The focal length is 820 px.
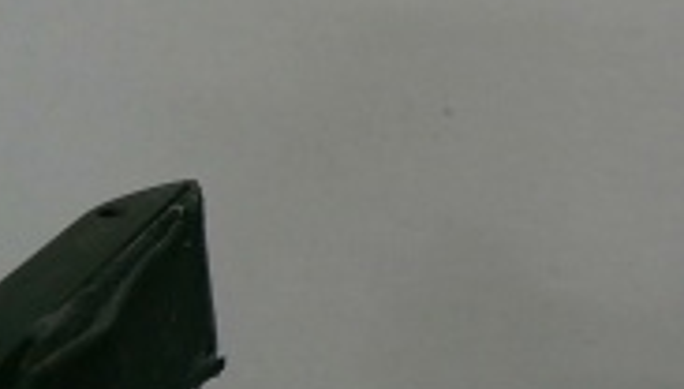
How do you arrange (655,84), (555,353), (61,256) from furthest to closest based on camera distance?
(655,84)
(555,353)
(61,256)

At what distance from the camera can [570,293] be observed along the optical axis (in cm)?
13.6

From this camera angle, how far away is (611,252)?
0.453 ft

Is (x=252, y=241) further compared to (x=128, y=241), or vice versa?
(x=252, y=241)

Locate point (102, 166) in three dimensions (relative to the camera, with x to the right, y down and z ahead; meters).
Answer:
(-0.043, -0.005, 0.159)

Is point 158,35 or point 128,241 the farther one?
point 158,35

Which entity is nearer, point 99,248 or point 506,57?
point 99,248

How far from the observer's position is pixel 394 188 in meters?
0.15

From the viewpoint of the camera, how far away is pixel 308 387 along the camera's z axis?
5.28 inches

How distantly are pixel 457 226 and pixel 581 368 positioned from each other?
3.3 cm

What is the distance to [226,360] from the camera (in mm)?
138

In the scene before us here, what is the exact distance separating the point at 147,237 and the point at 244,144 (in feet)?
0.25

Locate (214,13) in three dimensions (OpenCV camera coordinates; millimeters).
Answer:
(-25, -38, 175)

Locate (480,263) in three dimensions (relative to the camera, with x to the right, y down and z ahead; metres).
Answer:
(0.024, 0.012, 0.140)

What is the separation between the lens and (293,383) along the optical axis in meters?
0.14

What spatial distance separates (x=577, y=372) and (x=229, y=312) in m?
0.06

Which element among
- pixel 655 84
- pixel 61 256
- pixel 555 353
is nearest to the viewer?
pixel 61 256

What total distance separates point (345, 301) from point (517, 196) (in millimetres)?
36

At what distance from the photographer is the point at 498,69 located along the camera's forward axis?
160mm

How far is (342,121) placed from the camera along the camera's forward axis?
6.23 inches

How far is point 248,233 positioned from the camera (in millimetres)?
149

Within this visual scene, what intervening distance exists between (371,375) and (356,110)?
5.2 cm
